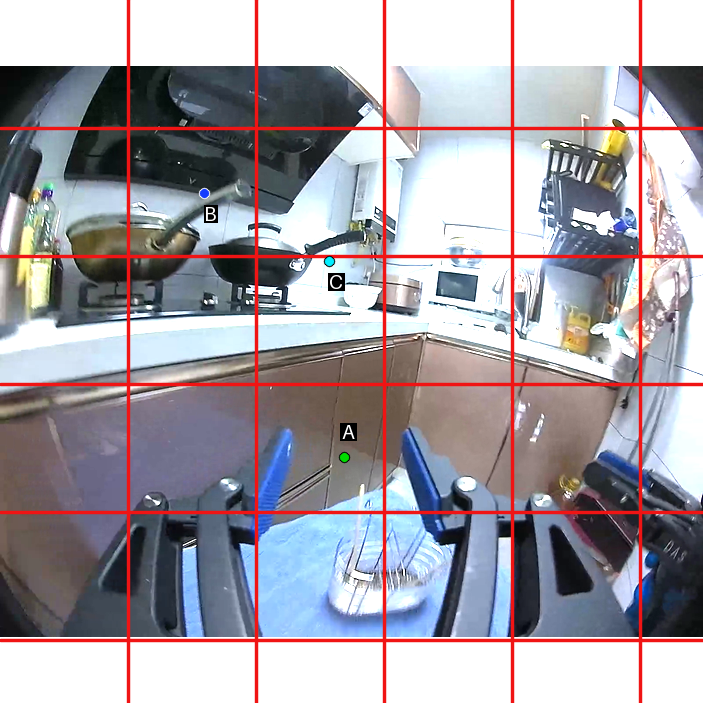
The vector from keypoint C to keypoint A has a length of 40 in.
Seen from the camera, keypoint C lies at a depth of 53 in.
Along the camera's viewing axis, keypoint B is 27 in out.
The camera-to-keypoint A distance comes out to 30 in.
